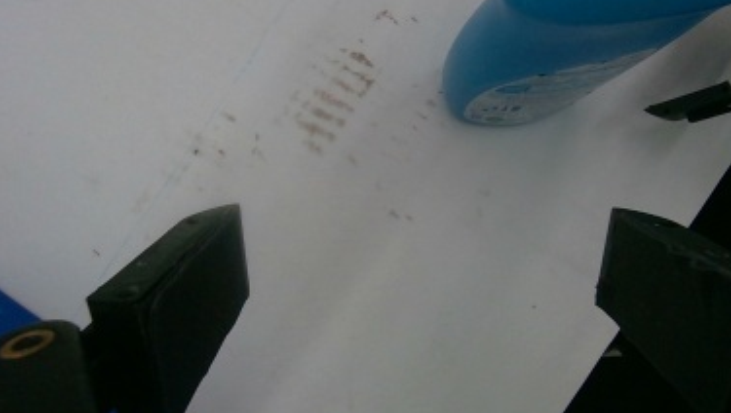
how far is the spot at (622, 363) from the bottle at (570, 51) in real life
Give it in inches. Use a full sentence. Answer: Measured point to point, the bottle at (570, 51) and the spot at (622, 363) are 8.8 in apart.
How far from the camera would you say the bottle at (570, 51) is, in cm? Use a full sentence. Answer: From where the picture was taken, the bottle at (570, 51) is about 15.4 cm away.
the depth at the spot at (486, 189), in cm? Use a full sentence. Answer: The spot at (486, 189) has a depth from the camera of 27.5 cm.
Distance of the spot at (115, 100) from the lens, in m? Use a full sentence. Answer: The spot at (115, 100) has a depth from the camera of 0.286 m.
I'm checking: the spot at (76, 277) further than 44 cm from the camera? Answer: no
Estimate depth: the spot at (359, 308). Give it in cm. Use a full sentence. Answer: In this image, the depth of the spot at (359, 308) is roughly 27.8 cm.
